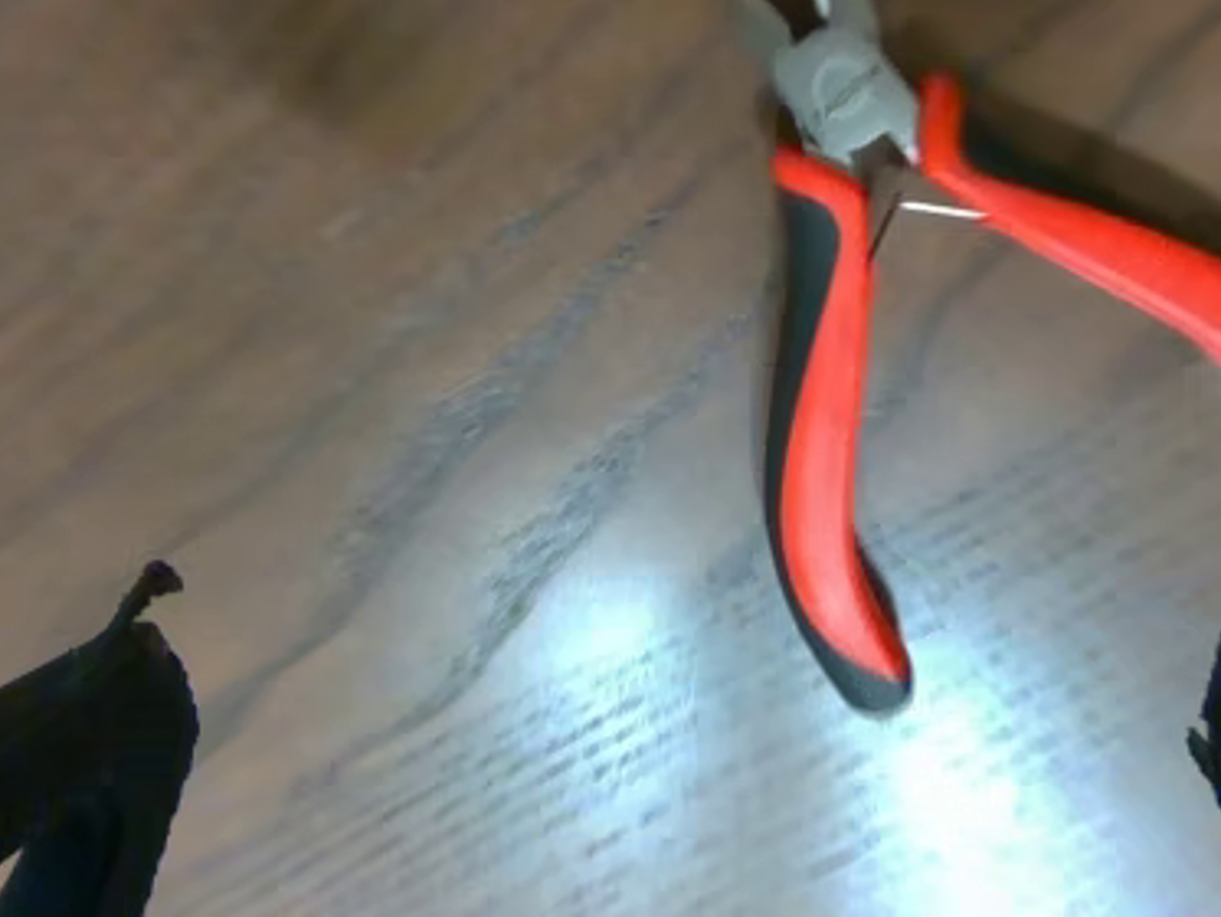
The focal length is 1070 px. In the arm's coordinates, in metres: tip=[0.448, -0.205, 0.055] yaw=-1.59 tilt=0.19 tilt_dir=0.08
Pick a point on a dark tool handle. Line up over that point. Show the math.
Dark tool handle: at (823, 332)
Going straight down, the gripper lands at: (696, 462)
Error right in the image ≈ 0.017 m
Error up in the image ≈ 0.023 m
Image right, in the arm's axes = (cos(yaw), sin(yaw)) = (cos(-1.59), sin(-1.59)) = (-0.019, -1.000)
Image up, in the arm's axes = (-sin(yaw), cos(yaw)) = (1.000, -0.019)
Move = error right × image right + error up × image up = 0.017 × (-0.019, -1.000) + 0.023 × (1.000, -0.019) = (0.023, -0.017) m
Target = tip + move = (0.448, -0.205) + (0.023, -0.017) = (0.471, -0.222) m
Length of the move = √(0.023² + (-0.017)²) = 0.029 m
Lined up already (within 0.02 m)? 0.029 ≥ 0.02, so no
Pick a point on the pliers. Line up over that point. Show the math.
Pliers: at (869, 116)
Going straight down, the gripper lands at: (696, 462)
Error right in the image ≈ 0.021 m
Error up in the image ≈ 0.050 m
Image right, in the arm's axes = (cos(yaw), sin(yaw)) = (cos(-1.59), sin(-1.59)) = (-0.019, -1.000)
Image up, in the arm's axes = (-sin(yaw), cos(yaw)) = (1.000, -0.019)
Move = error right × image right + error up × image up = 0.021 × (-0.019, -1.000) + 0.050 × (1.000, -0.019) = (0.050, -0.022) m
Target = tip + move = (0.448, -0.205) + (0.050, -0.022) = (0.498, -0.227) m
Length of the move = √(0.050² + (-0.022)²) = 0.055 m
Lined up already (within 0.02 m)? 0.055 ≥ 0.02, so no
